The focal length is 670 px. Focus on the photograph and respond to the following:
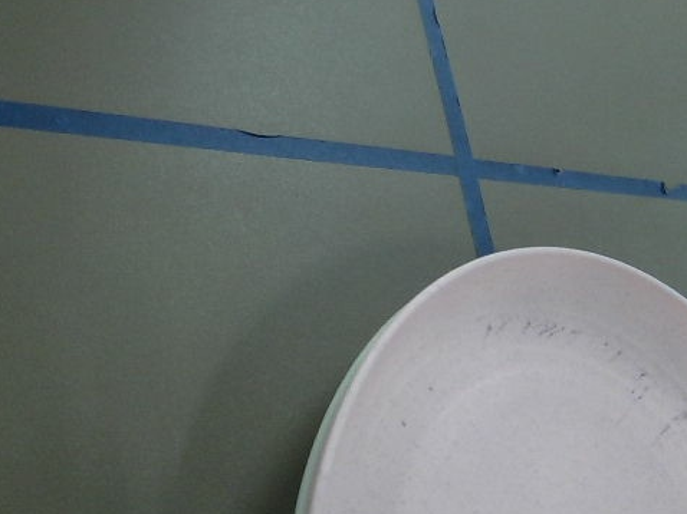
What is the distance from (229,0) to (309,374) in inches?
6.36

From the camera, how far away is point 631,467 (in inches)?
10.28

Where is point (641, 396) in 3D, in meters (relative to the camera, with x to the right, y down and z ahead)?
(0.118, 0.056, 0.270)

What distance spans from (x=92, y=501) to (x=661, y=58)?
1.283 ft

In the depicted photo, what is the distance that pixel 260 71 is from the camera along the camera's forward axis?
275mm

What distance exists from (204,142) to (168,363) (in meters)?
0.086

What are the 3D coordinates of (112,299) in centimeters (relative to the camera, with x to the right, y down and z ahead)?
(-7.5, 1.4, 21.3)

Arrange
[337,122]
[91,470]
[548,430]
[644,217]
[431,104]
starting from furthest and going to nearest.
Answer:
[644,217]
[431,104]
[337,122]
[548,430]
[91,470]

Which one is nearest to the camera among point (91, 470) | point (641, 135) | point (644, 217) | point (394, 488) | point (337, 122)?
point (91, 470)

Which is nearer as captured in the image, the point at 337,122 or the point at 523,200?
the point at 337,122

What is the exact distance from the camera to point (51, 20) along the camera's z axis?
0.241 m

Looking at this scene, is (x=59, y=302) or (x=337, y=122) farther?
(x=337, y=122)

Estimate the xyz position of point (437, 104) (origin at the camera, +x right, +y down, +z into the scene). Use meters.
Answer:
(0.043, -0.071, 0.311)

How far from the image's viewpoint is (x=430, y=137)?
301mm

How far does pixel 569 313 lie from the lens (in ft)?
0.851

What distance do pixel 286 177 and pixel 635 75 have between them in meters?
0.241

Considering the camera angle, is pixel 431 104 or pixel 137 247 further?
pixel 431 104

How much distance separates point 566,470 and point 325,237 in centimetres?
12.4

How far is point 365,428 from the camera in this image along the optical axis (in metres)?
0.210

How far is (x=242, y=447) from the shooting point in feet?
0.701

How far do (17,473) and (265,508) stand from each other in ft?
0.243

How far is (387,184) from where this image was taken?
28.1 centimetres

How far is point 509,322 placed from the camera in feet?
0.818
